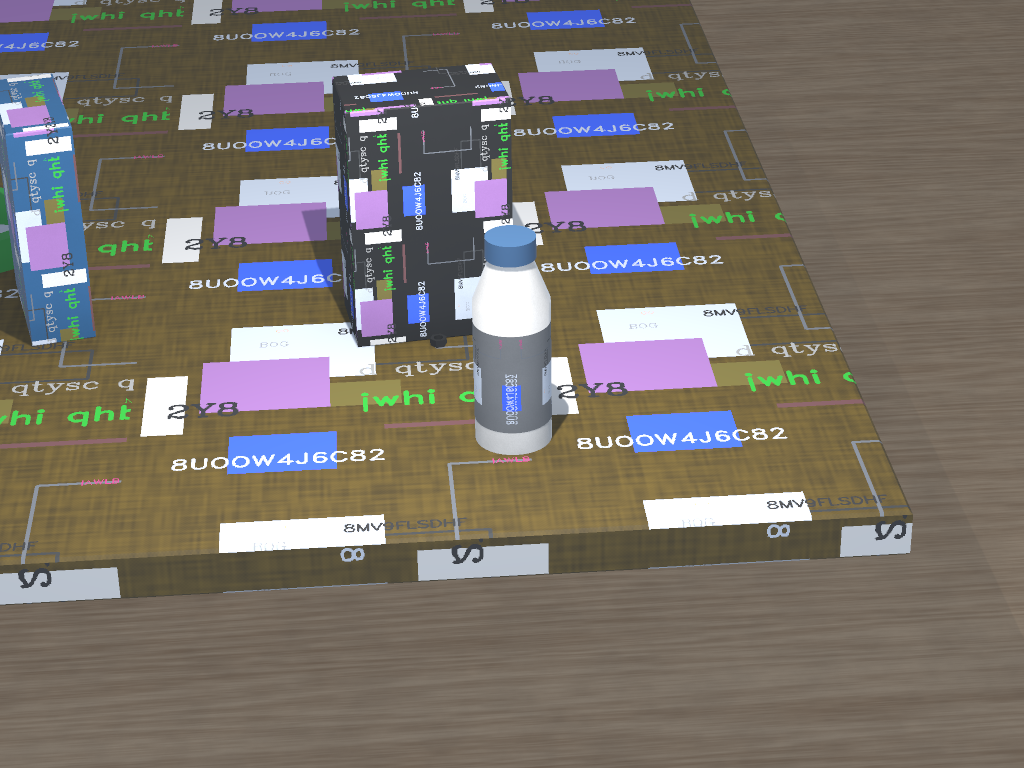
Tell me whether the surface at x=997, y=656 is closer to the camera than the surface at x=494, y=173. (Y/N)
N
How far into the scene is the surface at x=371, y=130, counting from the camera, in metres? Round it. Number only.
1.4
How far does the bottle at x=512, y=346 lie from the point of view of this shot, in metres? Round it. Number only.
1.3
Could you estimate how far the box at x=419, y=195 is from the camera, in metres? Round it. Number only.
1.5
